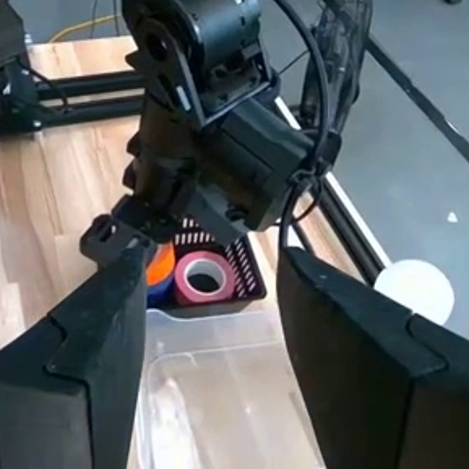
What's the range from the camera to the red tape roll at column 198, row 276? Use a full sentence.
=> The distance from the camera to the red tape roll at column 198, row 276 comes out to 54.6 cm.
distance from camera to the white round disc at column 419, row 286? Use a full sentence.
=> The z-distance from the camera to the white round disc at column 419, row 286 is 40.8 cm.
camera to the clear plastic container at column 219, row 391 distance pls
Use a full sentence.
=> The depth at the clear plastic container at column 219, row 391 is 48.7 cm.
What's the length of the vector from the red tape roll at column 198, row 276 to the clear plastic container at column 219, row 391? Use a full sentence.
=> The 3D distance between the red tape roll at column 198, row 276 and the clear plastic container at column 219, row 391 comes to 11.4 cm.
